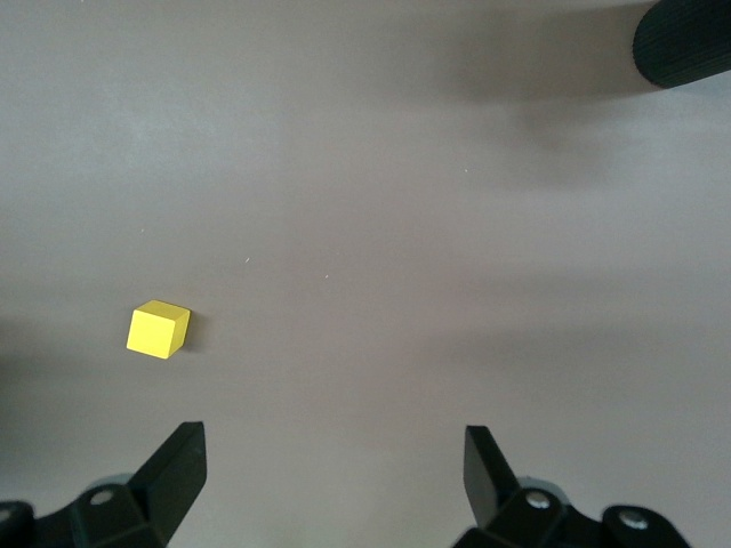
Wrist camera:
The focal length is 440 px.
(1) dist the point at <158, 134> to the point at <406, 96>? Use centimeters.
Solution: approximately 29.0 cm
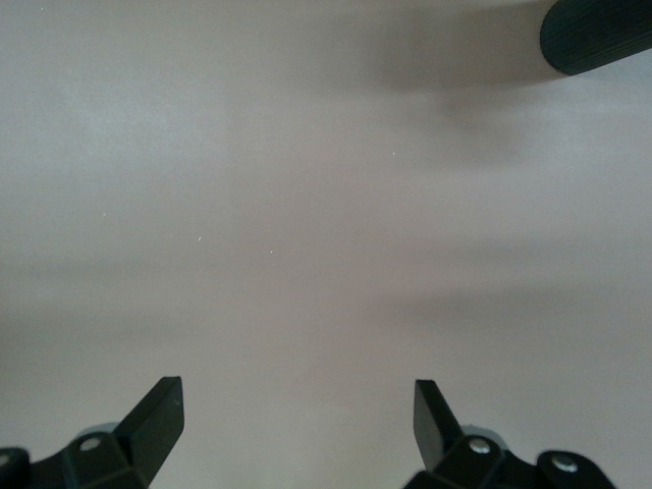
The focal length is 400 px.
(2) dist the point at <310, 264> to the point at <150, 150>? Use centimeters.
Solution: approximately 25.7 cm
